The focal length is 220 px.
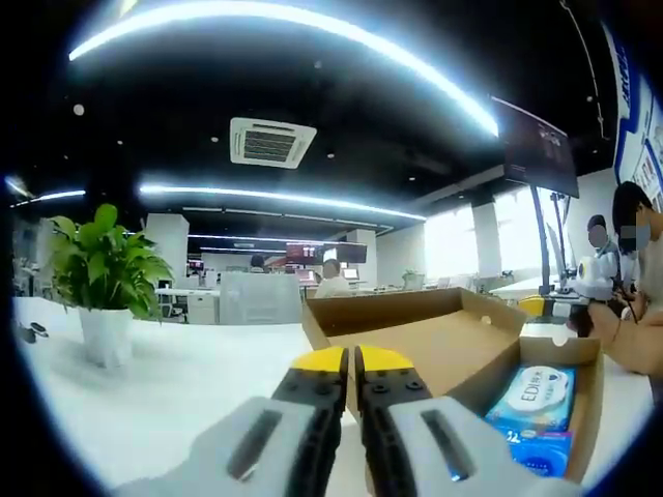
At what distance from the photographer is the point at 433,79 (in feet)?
4.305

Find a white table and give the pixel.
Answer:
[176,384]

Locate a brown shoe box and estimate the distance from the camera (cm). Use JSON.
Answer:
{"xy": [435, 347], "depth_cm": 24.0}

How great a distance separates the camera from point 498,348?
21.9 centimetres

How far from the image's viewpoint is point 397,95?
1.827 metres

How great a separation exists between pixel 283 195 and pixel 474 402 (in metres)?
4.168

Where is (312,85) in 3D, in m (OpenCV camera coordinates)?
(-0.335, -1.620, 1.655)

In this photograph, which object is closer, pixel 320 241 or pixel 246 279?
pixel 246 279

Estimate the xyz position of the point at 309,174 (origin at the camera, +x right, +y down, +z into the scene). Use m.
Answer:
(-0.614, -1.262, 3.391)

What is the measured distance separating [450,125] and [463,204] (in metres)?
2.702

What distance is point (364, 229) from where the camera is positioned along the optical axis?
595.0 centimetres

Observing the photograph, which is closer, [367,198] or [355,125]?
[355,125]

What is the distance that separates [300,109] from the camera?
1.970 metres

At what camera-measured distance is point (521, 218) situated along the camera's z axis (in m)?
3.208

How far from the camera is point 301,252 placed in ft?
11.225

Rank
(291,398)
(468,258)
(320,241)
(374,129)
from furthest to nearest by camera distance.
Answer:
(320,241), (468,258), (374,129), (291,398)

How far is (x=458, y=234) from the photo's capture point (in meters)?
4.653

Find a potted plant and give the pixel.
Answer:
[103, 275]

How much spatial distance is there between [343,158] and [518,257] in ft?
12.115

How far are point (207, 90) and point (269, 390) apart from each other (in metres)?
2.448
